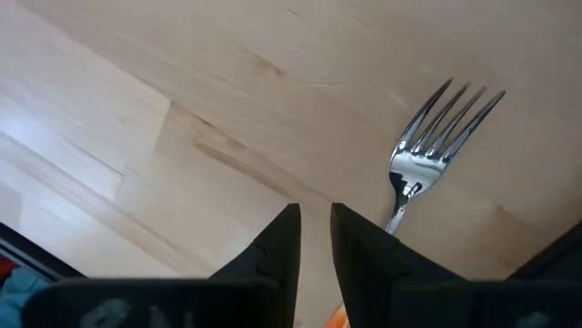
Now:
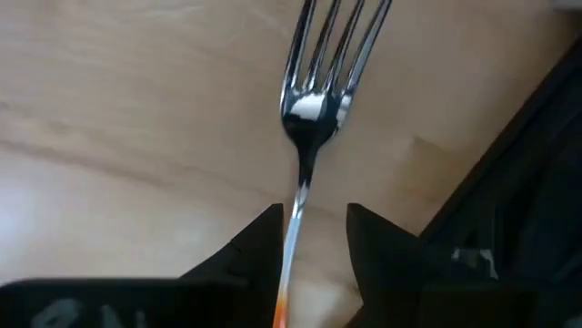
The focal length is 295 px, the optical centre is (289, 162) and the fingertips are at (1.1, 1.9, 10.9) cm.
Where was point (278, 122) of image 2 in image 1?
[385, 170]
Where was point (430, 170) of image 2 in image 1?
[506, 236]
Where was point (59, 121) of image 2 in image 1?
[240, 141]
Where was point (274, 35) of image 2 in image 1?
[398, 110]
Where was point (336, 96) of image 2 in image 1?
[435, 160]
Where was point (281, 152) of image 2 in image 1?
[382, 193]
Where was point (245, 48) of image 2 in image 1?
[376, 116]
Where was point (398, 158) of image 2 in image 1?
[479, 219]
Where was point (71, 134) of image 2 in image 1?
[244, 150]
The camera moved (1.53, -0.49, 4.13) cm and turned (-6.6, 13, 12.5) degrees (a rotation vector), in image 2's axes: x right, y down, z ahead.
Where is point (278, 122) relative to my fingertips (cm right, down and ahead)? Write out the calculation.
In image 1: (385, 170)
Lens distortion: small
Corrected for the turn = (385, 170) rotated by (6.6, -13, -12.5) degrees = (312, 123)
Disparity in x = 312 - 278 = 34 px
Pixels from centre = 312 - 289 = 23 px
Depth = (focal length * move right - pixels from centre * move ahead) / disparity = (295 * 1.53 - 23 * 4.13) / 34 = (451.35 - 94.99) / 34 = 356.36 / 34 = 10.5 cm
Right of the camera = (x - centre x) * depth / focal length = (278 - 289) * 10.5 / 295 = -0.4 cm
Down from the camera = (y - centre y) * depth / focal length = (122 - 162) * 10.5 / 295 = -1.4 cm
Offset = (right, down, depth) - fingertips = (-0.4, -1.4, 10.5) - (1.1, 1.9, 10.9) = (-1.5, -3.3, -0.4) cm
If I closed now, would that point be between the fingertips? no
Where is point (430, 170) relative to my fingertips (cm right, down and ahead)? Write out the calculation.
In image 1: (506, 236)
Lens distortion: small
Corrected for the turn = (506, 236) rotated by (6.6, -13, -12.5) degrees = (420, 159)
Disparity in y = 159 - 170 = -11 px
Pixels from centre = 159 - 162 = -3 px
Depth = (focal length * move down - pixels from centre * move ahead) / disparity = (295 * (-0.49) - (-3) * 4.13) / (-11) = (-144.55 - (-12.39)) / (-11) = -132.16 / (-11) = 12.0 cm
Right of the camera = (x - centre x) * depth / focal length = (430 - 289) * 12.0 / 295 = 5.7 cm
Down from the camera = (y - centre y) * depth / focal length = (170 - 162) * 12.0 / 295 = 0.3 cm
Offset = (right, down, depth) - fingertips = (5.7, 0.3, 12.0) - (1.1, 1.9, 10.9) = (4.6, -1.6, 1.1) cm
If I closed now, would that point be between the fingertips? no
